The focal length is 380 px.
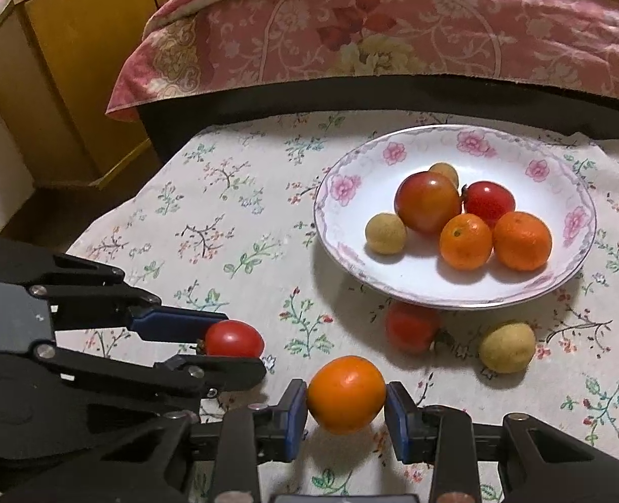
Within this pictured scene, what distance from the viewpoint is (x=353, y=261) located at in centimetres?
20.8

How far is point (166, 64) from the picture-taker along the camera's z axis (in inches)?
16.57

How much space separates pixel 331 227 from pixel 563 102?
0.250 metres

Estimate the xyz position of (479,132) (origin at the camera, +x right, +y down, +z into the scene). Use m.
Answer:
(0.131, -0.098, 0.267)

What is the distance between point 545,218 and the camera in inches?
8.45

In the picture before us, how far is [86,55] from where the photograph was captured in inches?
25.84

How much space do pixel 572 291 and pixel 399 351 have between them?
0.114m

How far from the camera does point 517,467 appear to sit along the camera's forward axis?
5.9cm

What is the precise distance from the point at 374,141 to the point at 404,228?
94 mm

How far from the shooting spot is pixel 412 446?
87 millimetres

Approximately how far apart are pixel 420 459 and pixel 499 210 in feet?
0.566

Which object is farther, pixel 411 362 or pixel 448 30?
pixel 448 30

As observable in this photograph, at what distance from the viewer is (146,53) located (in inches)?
16.51

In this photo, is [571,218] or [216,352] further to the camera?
[571,218]

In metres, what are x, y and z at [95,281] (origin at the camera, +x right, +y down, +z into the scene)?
(-0.106, 0.011, 0.165)

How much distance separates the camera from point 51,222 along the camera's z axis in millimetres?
959

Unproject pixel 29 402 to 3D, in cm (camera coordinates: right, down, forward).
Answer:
(-8.4, 4.0, 8.1)

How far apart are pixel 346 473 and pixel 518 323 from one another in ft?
0.358

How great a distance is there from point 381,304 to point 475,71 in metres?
0.236

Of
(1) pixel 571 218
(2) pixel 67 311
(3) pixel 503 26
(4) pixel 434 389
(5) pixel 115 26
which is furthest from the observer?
(5) pixel 115 26

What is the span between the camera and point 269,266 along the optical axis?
0.258 m

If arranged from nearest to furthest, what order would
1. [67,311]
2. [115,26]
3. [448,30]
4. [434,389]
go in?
[67,311]
[434,389]
[448,30]
[115,26]

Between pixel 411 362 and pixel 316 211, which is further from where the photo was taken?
pixel 316 211
